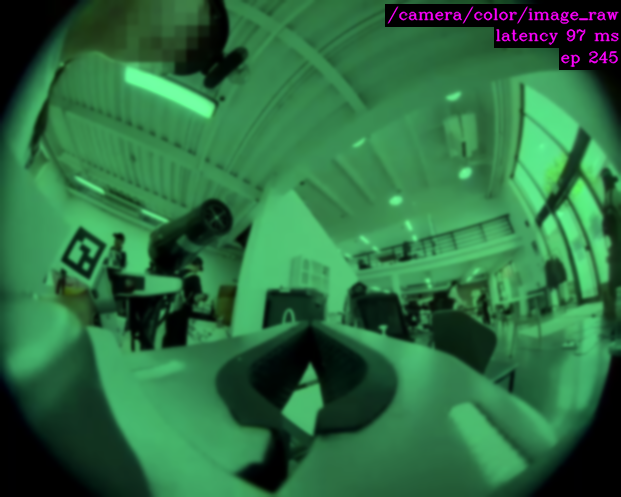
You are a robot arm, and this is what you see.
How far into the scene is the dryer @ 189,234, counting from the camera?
0.15 metres.
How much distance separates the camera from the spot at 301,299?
1.36 metres.
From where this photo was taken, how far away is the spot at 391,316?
0.93 metres.
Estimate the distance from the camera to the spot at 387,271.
5.75 metres.
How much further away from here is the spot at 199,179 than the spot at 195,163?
0.42 metres.
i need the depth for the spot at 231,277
3.96 metres.
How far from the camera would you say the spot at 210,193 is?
2.31 metres.
